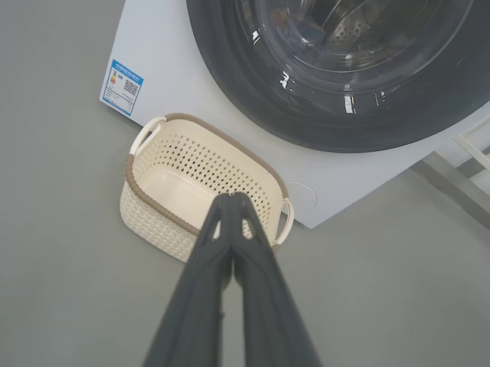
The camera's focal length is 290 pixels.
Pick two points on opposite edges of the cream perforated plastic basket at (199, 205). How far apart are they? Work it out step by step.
True size ≈ 23.7 cm
Edge pixels: (169, 254), (238, 143)
Apparent size = sqrt((238 - 169)^2 + (254 - 143)^2) = 131 px
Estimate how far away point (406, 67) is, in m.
0.433
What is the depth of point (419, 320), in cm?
74.1
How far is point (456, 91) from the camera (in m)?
0.388
